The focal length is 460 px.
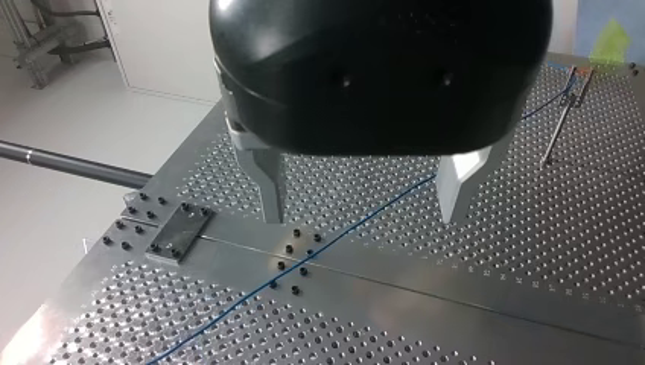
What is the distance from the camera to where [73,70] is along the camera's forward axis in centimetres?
221.7

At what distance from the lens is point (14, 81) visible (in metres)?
2.157

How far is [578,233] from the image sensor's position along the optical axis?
648 millimetres

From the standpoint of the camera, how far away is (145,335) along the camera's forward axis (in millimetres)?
533

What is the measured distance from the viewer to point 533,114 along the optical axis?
2.816 ft

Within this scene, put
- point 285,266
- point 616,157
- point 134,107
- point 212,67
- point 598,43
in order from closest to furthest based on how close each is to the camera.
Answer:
1. point 285,266
2. point 616,157
3. point 598,43
4. point 212,67
5. point 134,107

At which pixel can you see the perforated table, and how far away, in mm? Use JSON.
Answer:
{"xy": [531, 234], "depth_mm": 646}

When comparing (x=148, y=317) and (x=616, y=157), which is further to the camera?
(x=616, y=157)

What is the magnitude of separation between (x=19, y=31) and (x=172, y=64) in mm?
769

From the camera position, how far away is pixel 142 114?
1.972m

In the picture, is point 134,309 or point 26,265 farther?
point 26,265

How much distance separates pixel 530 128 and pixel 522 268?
328 mm

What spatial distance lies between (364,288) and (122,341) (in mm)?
288

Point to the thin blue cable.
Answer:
[358, 224]

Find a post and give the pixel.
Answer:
[557, 126]

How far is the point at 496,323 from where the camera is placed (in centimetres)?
54.7

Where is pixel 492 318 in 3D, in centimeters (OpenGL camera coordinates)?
(19.5, -14.4, -55.0)

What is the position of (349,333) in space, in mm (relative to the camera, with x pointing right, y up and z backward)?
(25, -158, -534)

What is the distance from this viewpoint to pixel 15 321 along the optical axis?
1348 millimetres

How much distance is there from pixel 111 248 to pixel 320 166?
1.073 feet
